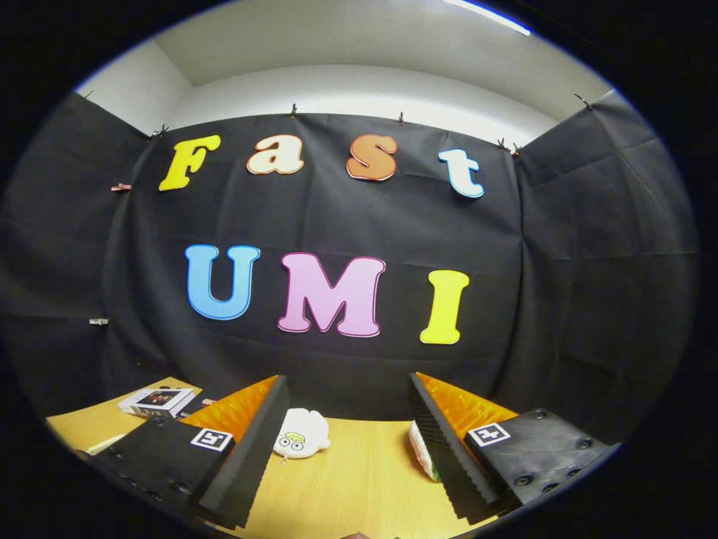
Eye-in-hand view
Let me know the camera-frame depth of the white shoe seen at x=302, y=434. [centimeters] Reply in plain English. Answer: I'd say 47.2 cm.
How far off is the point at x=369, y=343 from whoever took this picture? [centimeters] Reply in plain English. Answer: 86.2 cm from the camera.
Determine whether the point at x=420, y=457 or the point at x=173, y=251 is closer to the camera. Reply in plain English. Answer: It's the point at x=420, y=457.
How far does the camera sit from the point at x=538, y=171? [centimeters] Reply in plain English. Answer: About 82.0 cm.
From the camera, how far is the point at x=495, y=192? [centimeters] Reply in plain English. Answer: The point at x=495, y=192 sits about 94.9 cm away.
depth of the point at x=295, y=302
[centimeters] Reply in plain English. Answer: Maybe 85.4 cm.
